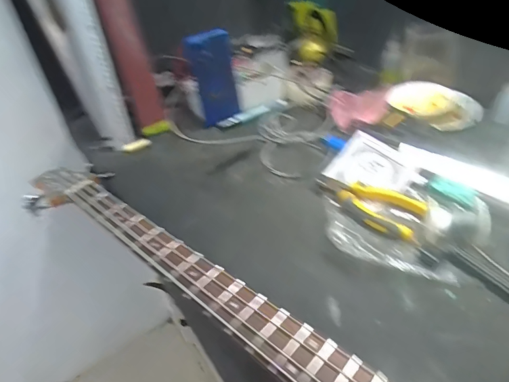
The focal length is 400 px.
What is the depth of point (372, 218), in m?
0.530
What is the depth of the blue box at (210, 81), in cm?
73.5
